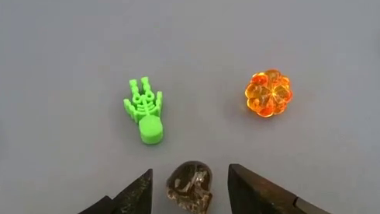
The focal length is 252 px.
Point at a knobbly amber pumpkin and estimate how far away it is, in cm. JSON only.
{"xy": [268, 92], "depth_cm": 12.4}
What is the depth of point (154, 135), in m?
0.118
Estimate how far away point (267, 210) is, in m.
0.071
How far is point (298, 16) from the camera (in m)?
0.164
